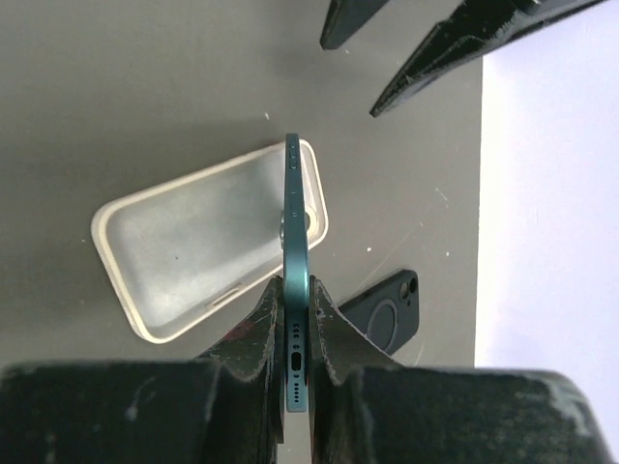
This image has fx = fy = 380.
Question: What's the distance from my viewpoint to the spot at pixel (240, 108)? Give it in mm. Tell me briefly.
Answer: The spot at pixel (240, 108) is at a depth of 230mm.

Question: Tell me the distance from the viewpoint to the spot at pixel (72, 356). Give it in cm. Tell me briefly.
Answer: Looking through the camera, the spot at pixel (72, 356) is about 17.1cm away.

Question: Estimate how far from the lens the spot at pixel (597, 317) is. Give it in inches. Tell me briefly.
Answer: The spot at pixel (597, 317) has a depth from the camera of 20.0in.

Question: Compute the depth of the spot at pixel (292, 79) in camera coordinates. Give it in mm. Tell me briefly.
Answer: From where the picture was taken, the spot at pixel (292, 79) is about 260mm away.

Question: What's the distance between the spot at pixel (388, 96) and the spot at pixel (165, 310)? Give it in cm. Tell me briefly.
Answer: Straight-line distance, the spot at pixel (388, 96) to the spot at pixel (165, 310): 15.9cm.

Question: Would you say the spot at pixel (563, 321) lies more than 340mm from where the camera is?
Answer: Yes.

